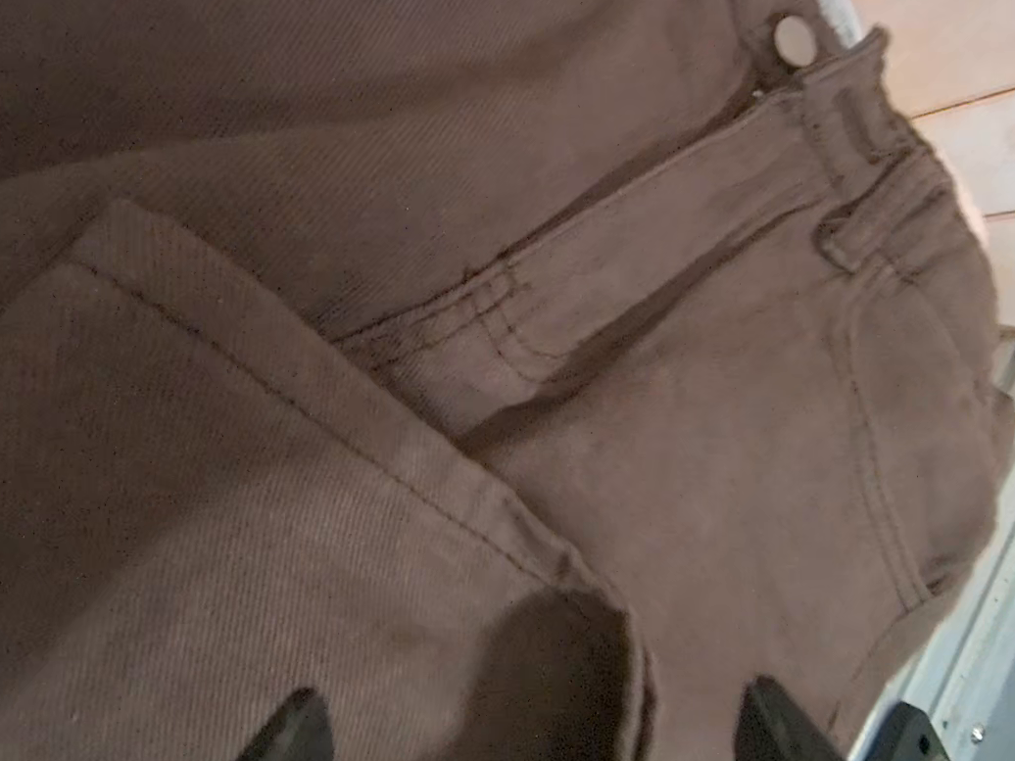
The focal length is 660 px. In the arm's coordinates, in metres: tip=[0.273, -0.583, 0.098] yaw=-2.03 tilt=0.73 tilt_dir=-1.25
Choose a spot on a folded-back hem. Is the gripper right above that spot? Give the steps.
Folded-back hem: at (324, 430)
Going straight down, the gripper lands at: (381, 604)
Offset right in the picture ≈ -0.013 m
Offset up in the picture ≈ 0.035 m
Picture right, in the arm's axes = (cos(yaw), sin(yaw)) = (cos(-2.03), sin(-2.03)) = (-0.443, -0.896)
Picture up, in the arm's axes = (-sin(yaw), cos(yaw)) = (0.896, -0.443)
Move = offset right · picture right + offset up · picture up = -0.013 · (-0.443, -0.896) + 0.035 · (0.896, -0.443) = (0.037, -0.004) m
Goal = tip + move = (0.273, -0.583) + (0.037, -0.004) = (0.310, -0.587) m
Distance to move = √(0.037² + (-0.004)²) = 0.037 m
Lined up (within 0.02 m)? 0.037 ≥ 0.02, so no
